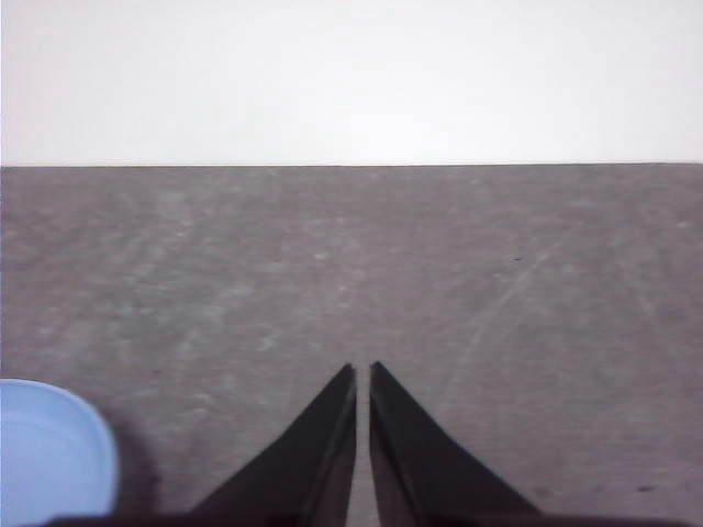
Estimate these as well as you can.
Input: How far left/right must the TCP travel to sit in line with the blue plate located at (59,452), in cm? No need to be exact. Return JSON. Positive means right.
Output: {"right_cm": -16}
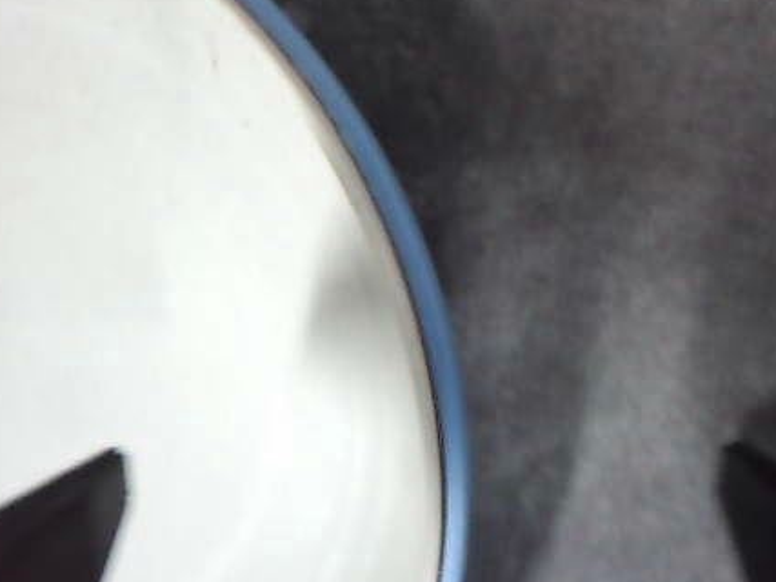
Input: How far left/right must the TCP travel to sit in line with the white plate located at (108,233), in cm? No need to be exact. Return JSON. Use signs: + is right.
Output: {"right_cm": -6}
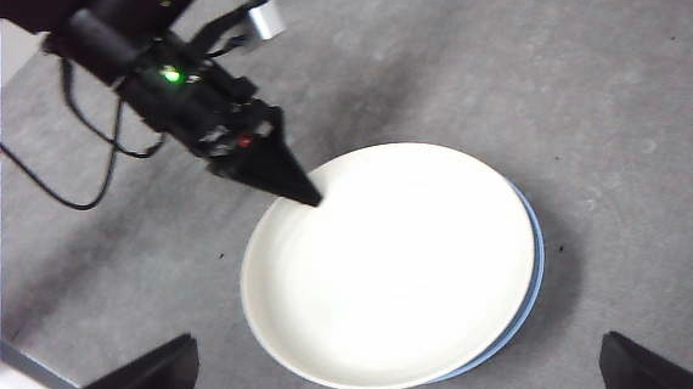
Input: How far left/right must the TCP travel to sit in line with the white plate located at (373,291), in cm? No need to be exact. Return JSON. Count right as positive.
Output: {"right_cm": -2}
